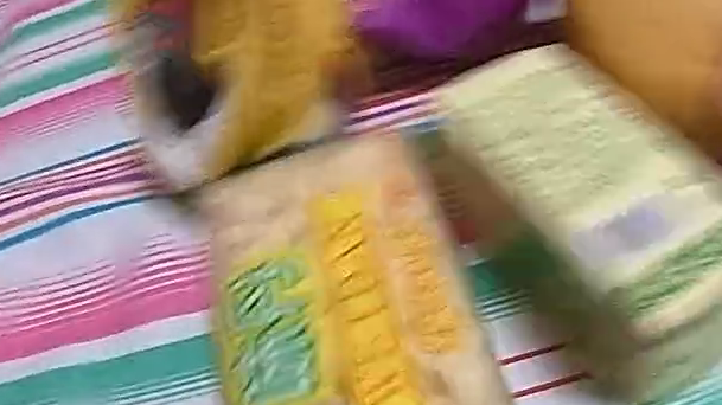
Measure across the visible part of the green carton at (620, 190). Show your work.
Actual span ≈ 4.2 cm
Opposite edges: (512, 286), (681, 137)
Apparent span = √((681 − 512)² + (286 − 137)²) = 225 px
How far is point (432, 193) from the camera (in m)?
0.14
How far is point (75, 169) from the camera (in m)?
0.20
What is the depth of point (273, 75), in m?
0.15
